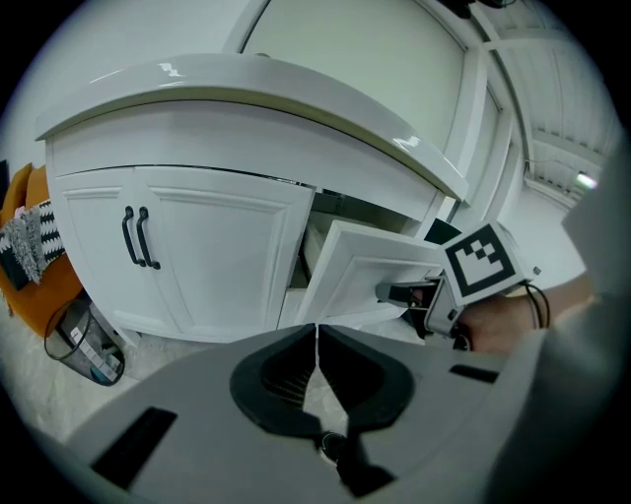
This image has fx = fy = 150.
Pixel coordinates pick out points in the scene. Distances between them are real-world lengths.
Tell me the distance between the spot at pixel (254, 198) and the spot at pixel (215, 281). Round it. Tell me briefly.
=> Straight line: 19 cm.
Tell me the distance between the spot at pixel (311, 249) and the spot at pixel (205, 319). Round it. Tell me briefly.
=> Straight line: 34 cm.
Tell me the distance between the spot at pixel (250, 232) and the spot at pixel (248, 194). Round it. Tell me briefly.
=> Straight line: 6 cm.
